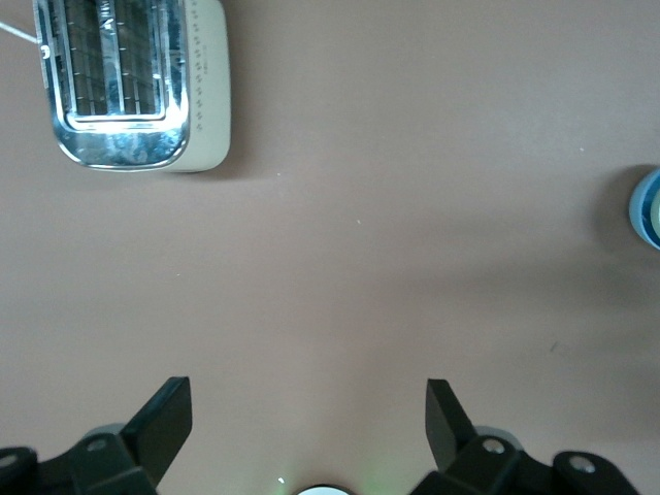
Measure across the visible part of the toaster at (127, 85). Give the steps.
Physical size ≈ 20.7 cm
Edge pixels: (45, 85), (229, 85)
Size in the image = 229 − 45 = 184 px
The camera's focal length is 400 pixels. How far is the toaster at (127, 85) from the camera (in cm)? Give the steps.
Depth = focal length × physical size / size in the image = 400 × 20.7 / 184 = 45.0 cm
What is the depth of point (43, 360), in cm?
66.6
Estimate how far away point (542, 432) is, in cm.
65.8
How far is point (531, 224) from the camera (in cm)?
59.8
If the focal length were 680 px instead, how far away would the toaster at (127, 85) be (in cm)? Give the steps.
Depth = focal length × physical size / size in the image = 680 × 20.7 / 184 = 76.5 cm
